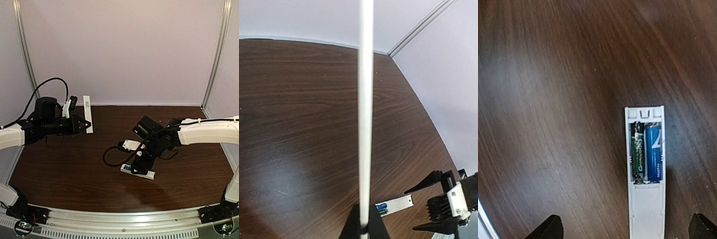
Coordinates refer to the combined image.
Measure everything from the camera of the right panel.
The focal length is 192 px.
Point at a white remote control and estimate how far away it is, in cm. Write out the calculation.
Pixel: (646, 216)
Opposite edges: (628, 184), (665, 183)
Apparent size = sqrt((665 - 628)^2 + (184 - 183)^2) = 37 px
Physical size ≈ 2.9 cm
Distance from the camera = focal length * physical size / apparent size = 192 * 2.9 / 37 = 15.0 cm
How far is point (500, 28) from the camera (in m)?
0.167
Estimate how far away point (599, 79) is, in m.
0.163
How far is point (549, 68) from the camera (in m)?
0.164
